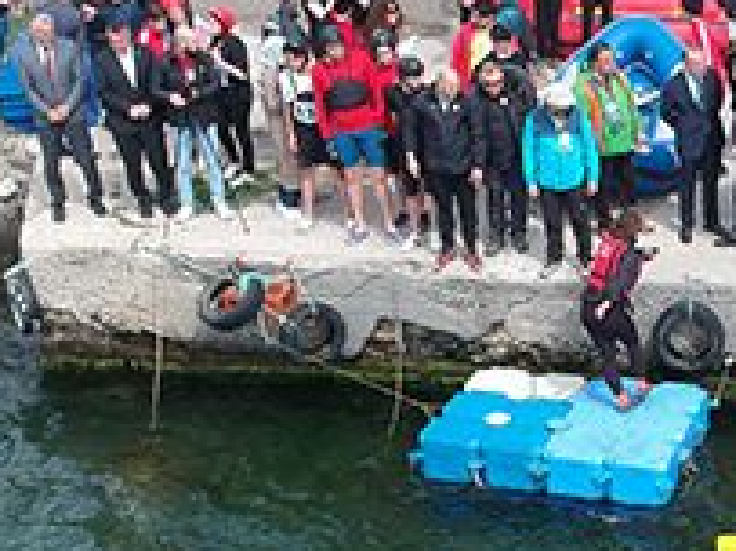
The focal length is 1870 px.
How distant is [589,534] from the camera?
13779 millimetres

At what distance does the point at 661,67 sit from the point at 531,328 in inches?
101

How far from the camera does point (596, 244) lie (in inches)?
599

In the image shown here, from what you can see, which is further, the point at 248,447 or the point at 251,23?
the point at 251,23

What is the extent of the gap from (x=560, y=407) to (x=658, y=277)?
54.2 inches

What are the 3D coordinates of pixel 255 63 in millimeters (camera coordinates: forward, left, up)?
(18317, 1057, 2037)

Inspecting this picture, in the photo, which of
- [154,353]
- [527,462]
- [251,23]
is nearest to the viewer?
[527,462]

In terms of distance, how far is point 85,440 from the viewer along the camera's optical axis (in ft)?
52.5

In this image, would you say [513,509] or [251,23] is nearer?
[513,509]

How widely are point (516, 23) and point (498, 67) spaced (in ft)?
9.62

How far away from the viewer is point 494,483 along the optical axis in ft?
46.8

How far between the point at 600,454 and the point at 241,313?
3552 mm

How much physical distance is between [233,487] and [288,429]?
36.2 inches

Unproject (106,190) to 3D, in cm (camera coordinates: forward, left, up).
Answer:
(1736, 229, 77)

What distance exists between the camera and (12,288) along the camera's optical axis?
16724mm

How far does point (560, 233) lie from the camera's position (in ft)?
50.3

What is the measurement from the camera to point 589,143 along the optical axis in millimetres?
14621

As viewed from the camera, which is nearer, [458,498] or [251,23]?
[458,498]

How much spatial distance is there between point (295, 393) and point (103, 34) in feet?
11.1

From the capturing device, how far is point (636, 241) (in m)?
14.7

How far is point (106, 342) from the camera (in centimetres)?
1677

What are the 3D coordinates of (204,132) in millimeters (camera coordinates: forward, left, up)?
(16126, 1343, 1207)

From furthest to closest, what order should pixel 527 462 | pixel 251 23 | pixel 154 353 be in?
pixel 251 23 > pixel 154 353 > pixel 527 462
